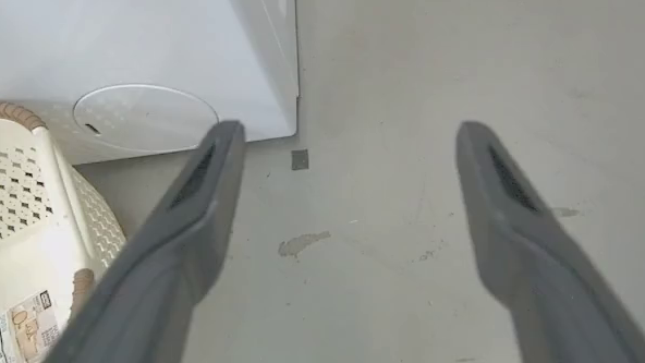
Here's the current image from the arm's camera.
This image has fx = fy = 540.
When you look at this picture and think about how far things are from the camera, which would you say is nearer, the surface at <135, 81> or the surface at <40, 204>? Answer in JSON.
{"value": "surface at <135, 81>"}
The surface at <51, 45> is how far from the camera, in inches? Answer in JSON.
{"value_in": 13.6}
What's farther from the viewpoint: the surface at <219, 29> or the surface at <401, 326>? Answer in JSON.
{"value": "surface at <401, 326>"}
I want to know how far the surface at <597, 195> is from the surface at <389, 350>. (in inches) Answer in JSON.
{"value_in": 8.5}
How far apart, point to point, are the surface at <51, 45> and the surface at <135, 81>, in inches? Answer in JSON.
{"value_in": 2.4}
